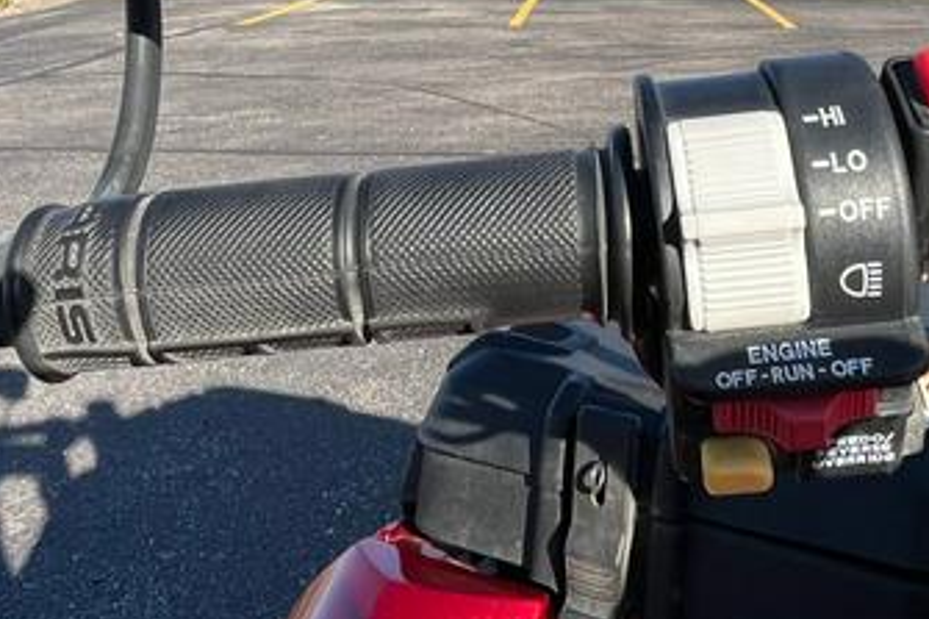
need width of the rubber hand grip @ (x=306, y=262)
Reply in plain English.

A grasp on the rubber hand grip @ (x=306, y=262) requires a jaw opening of about 32 mm.

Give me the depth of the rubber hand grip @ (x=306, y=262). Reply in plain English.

The range from the camera to the rubber hand grip @ (x=306, y=262) is 291 mm.

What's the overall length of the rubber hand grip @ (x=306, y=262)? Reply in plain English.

In the real world, the longest dimension of the rubber hand grip @ (x=306, y=262) is about 118 mm.

